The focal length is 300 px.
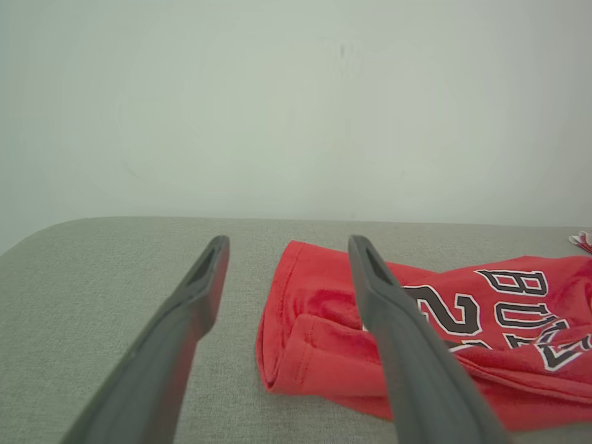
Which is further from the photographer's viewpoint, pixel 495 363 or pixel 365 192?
pixel 365 192

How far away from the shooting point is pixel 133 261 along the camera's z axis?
1.090 ft

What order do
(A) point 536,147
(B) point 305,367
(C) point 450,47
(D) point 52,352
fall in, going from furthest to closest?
(A) point 536,147 → (C) point 450,47 → (D) point 52,352 → (B) point 305,367

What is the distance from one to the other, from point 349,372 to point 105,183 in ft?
1.875

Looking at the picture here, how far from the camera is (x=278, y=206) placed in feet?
2.002

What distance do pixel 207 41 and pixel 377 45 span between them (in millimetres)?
277

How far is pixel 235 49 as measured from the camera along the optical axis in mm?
475

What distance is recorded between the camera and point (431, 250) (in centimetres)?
39.3

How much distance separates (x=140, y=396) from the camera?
5.7cm

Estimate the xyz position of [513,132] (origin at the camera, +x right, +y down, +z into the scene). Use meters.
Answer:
(0.412, -0.170, 0.573)

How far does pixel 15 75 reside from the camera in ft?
1.518

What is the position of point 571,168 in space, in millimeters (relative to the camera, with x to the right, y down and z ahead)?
(565, -110, 617)

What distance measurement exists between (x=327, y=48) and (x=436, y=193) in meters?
0.354

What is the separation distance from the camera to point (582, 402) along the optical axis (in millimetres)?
200

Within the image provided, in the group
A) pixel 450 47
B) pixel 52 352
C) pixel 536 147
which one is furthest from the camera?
pixel 536 147

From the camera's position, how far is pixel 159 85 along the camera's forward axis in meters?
0.491

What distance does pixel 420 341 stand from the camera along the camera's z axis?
67 mm

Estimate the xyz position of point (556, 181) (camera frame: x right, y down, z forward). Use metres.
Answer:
(0.542, -0.084, 0.629)

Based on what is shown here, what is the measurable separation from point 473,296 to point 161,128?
0.526 metres

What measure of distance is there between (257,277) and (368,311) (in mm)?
240

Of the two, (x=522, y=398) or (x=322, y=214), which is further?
(x=322, y=214)

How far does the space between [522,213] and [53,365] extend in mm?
815

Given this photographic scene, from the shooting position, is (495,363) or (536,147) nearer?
(495,363)
